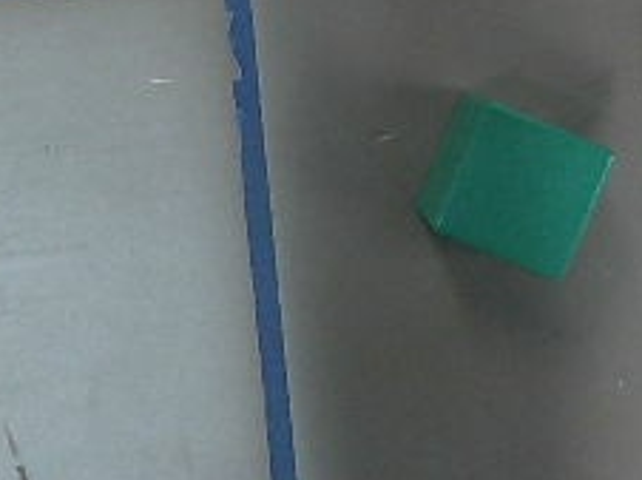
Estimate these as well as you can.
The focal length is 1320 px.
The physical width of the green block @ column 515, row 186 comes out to 5.5cm.
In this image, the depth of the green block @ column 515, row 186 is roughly 45.2cm.
